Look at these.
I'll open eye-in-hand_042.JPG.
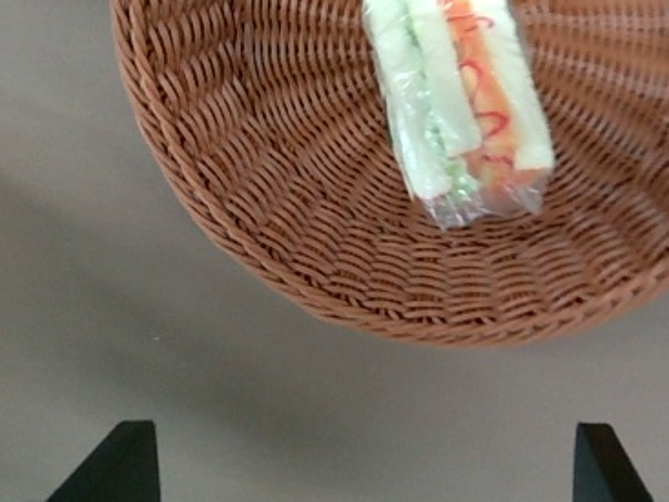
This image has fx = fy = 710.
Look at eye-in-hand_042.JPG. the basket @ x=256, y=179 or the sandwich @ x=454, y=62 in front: the sandwich
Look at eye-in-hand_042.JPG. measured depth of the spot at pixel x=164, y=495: 50 cm
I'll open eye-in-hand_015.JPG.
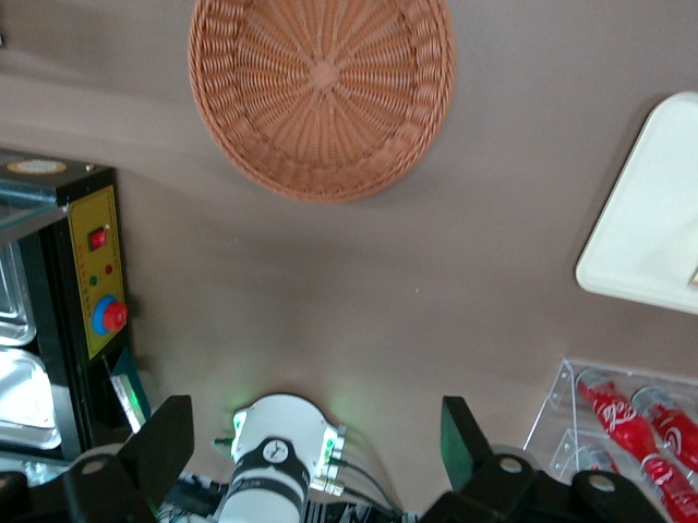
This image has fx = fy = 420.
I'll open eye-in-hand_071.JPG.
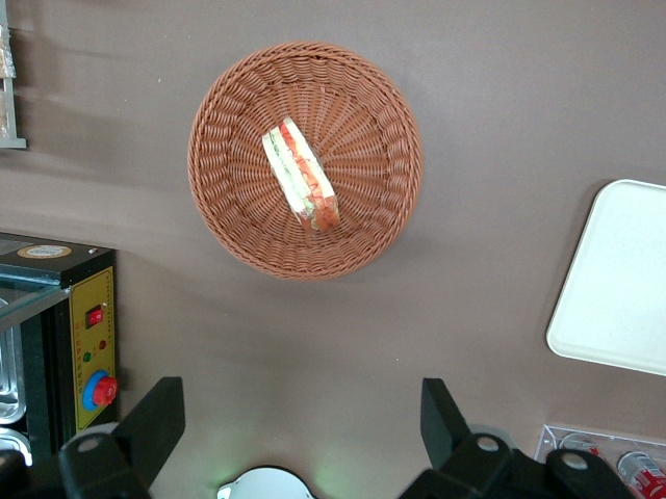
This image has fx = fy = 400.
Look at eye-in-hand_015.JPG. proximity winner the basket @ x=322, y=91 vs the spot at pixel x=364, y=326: the basket @ x=322, y=91
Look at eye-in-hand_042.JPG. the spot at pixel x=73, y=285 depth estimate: 44 cm
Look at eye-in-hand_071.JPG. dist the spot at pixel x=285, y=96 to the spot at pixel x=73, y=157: 32 cm
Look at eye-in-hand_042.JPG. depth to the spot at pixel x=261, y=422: 46 cm
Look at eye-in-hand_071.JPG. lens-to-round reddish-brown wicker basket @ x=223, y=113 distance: 51 cm
